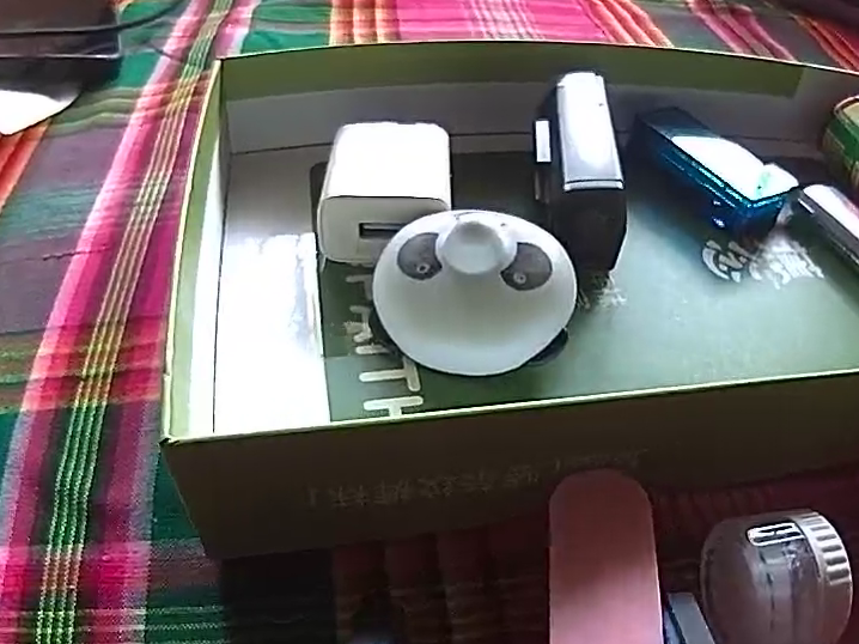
**If this photo were rotated 180 degrees, which would then sit nearer the bottom edge, the round white disc or the white charger?**
the white charger

**To put the shallow green box at 584,471 at the image centre by turning the camera, should the camera turn left or right?**
right

